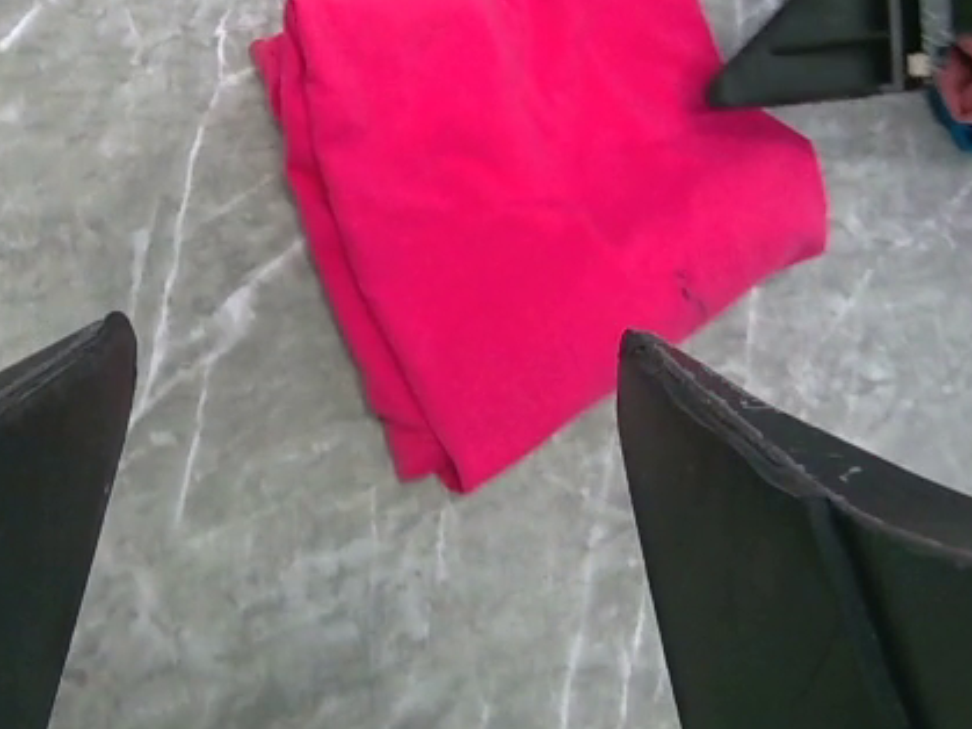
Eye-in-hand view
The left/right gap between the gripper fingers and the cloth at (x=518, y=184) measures 4.9cm to the right.
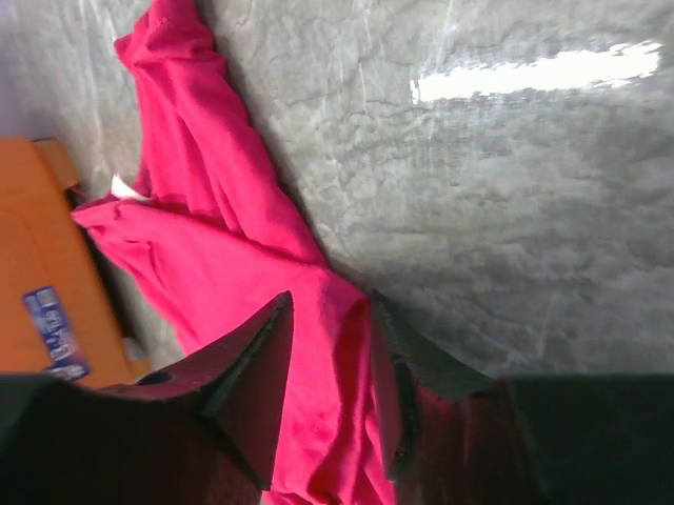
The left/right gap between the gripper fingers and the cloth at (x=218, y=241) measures 5.5cm to the left.
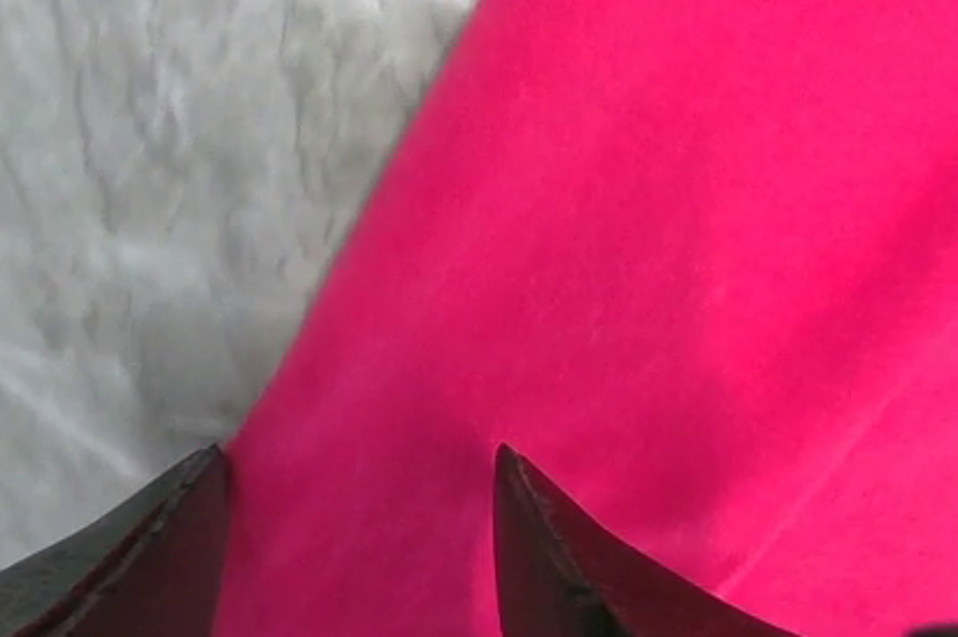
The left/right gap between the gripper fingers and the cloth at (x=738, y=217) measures 6.1cm to the right.
